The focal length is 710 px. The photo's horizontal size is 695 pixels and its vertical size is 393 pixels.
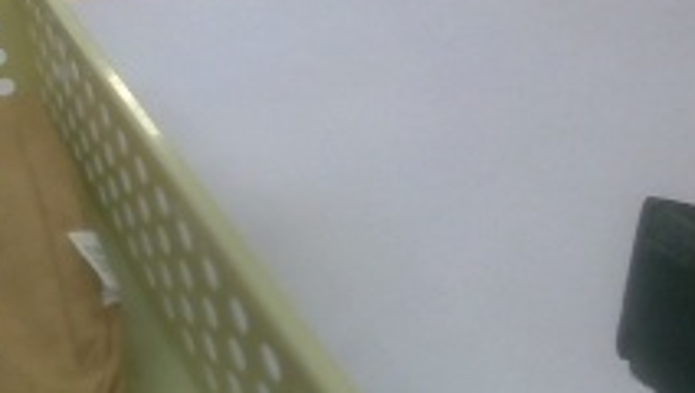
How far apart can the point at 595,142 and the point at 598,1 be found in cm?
13.3

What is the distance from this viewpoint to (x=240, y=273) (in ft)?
0.528

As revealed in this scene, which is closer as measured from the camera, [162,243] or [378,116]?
[162,243]

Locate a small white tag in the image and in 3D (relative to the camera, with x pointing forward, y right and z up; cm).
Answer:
[96, 263], at (21.1, -7.7, -2.1)

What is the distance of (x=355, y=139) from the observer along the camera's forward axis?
33.3 cm

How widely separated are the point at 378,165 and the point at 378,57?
0.086 metres

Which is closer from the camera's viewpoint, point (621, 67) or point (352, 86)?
point (352, 86)

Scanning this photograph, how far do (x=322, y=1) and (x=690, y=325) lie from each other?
0.359m

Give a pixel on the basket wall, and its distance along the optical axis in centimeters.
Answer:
[191, 270], 19.0 centimeters

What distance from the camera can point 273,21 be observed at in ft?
1.312

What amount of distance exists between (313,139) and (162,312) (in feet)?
0.414

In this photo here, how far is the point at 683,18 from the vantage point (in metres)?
0.435

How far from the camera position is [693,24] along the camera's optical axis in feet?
1.409

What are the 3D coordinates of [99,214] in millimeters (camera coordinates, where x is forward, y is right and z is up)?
(270, -98, -7)

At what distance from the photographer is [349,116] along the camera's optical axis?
1.131 ft

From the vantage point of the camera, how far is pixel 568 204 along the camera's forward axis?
31.4 cm

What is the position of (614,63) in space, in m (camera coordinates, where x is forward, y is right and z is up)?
(0.395, 0.136, 0.069)

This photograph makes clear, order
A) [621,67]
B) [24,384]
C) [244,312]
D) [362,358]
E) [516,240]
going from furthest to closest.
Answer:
[621,67]
[516,240]
[362,358]
[24,384]
[244,312]

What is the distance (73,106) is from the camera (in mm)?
253
